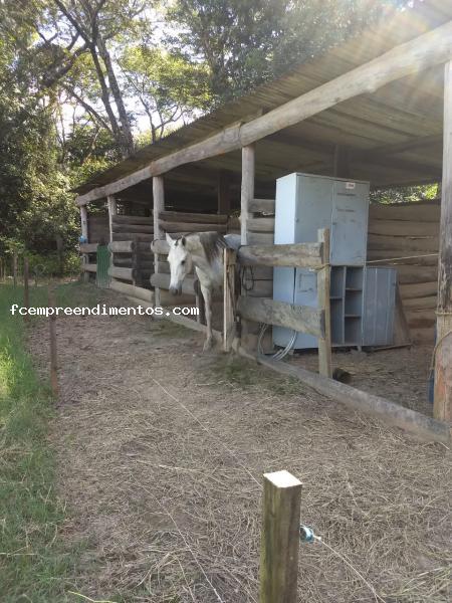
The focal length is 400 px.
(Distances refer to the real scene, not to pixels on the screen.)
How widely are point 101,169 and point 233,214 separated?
1334 centimetres

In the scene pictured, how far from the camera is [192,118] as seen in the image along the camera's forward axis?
852 inches

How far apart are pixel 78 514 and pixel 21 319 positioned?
6685 mm

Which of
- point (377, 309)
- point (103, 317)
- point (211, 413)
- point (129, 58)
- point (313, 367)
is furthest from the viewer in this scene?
point (129, 58)

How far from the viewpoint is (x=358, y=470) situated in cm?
270

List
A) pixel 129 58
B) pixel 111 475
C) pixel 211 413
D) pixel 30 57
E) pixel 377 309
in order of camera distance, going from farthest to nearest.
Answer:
pixel 129 58
pixel 30 57
pixel 377 309
pixel 211 413
pixel 111 475

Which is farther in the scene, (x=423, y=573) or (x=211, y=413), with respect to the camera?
(x=211, y=413)

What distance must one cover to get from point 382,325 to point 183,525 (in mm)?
4868

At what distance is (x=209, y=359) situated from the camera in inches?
211

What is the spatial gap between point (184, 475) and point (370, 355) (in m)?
4.06

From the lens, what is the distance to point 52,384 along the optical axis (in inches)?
160

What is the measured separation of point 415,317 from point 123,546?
20.0ft

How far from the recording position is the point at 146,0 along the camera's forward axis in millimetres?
18234

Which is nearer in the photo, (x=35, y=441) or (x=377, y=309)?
(x=35, y=441)

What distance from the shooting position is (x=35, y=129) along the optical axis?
54.4 feet

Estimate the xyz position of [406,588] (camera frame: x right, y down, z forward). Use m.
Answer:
(0.81, 1.28, 1.78)

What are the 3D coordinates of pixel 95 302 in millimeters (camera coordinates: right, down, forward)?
(-3282, 13, 10016)

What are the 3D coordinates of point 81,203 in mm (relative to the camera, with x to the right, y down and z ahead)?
(-4782, -3249, 13172)

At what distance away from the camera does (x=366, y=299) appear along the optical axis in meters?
5.99

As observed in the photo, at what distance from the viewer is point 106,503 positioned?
93.4 inches

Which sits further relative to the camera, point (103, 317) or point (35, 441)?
point (103, 317)

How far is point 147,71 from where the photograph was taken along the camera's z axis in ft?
70.9

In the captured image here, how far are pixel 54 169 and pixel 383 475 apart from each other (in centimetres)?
2060
